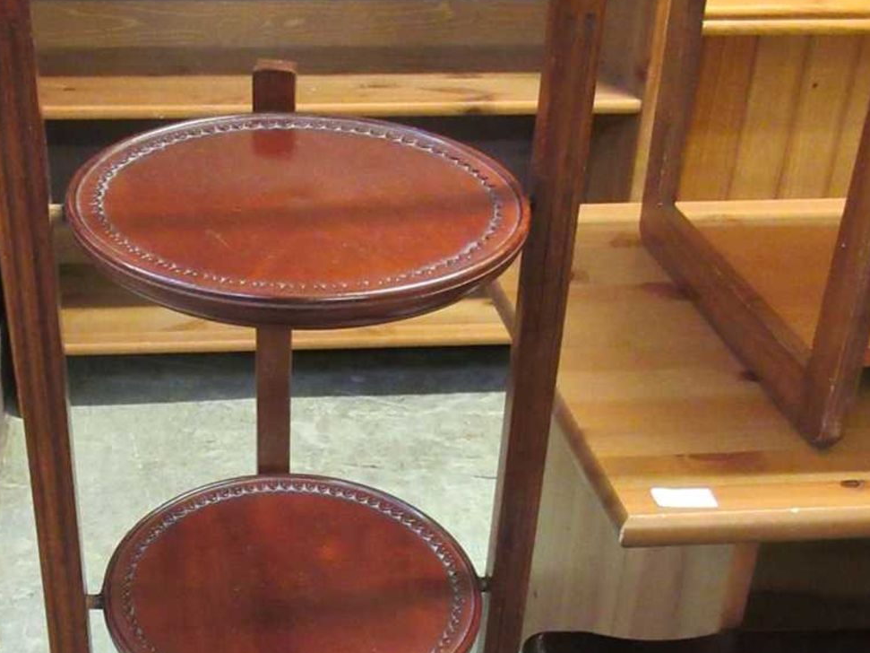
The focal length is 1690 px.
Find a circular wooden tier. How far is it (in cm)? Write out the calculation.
Pixel: (297, 219)
Endpoints: (66, 212), (524, 225)
Span in pixels = √((524 - 66)² + (225 - 212)²) = 458 px
Real span ≈ 22.8 cm
Depth = focal length · real span / span in pixels = 1690 · 22.8 / 458 = 84.1 cm
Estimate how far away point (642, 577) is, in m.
1.233
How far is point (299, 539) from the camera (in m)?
1.035
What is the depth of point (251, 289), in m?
0.772
